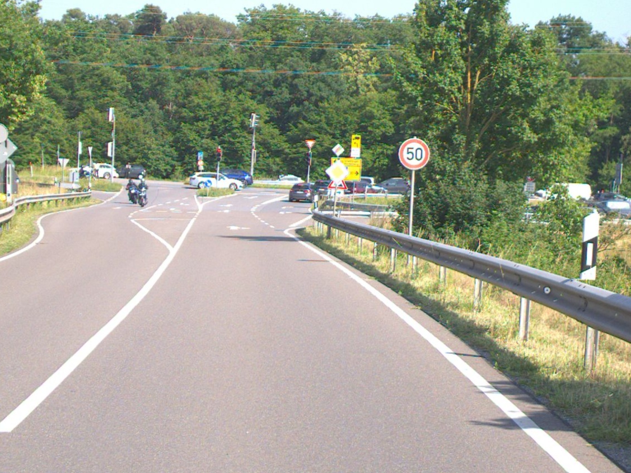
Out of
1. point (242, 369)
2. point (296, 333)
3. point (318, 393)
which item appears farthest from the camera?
point (296, 333)

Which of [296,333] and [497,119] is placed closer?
[296,333]

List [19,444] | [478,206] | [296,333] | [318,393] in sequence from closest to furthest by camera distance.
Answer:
[19,444], [318,393], [296,333], [478,206]

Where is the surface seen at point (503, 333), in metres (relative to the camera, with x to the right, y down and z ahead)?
(1.90, 0.97, 19.42)

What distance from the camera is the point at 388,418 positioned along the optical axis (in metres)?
12.5

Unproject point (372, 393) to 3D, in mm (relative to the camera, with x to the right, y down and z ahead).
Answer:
(412, 1134, 13992)

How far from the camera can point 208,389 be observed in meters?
14.1

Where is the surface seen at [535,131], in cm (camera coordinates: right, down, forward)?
(549, -259, 4793)

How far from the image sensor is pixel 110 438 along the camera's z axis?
11.4 meters

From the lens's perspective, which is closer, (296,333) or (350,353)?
(350,353)

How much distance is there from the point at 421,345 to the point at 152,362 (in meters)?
3.13

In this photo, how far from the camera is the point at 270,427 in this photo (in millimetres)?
11933

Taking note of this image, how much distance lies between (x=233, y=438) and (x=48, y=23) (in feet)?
140

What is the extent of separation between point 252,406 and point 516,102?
36.1 metres

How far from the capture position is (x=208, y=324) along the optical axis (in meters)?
20.6

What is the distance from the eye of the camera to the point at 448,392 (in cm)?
1408

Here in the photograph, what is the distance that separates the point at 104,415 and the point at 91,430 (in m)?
0.69

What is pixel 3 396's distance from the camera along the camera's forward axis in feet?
44.7

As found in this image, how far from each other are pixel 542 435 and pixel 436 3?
38734mm

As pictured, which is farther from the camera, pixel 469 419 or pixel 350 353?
pixel 350 353

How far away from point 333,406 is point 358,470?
294 cm

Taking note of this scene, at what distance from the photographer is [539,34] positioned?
48.9 m

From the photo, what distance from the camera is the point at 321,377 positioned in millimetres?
15071
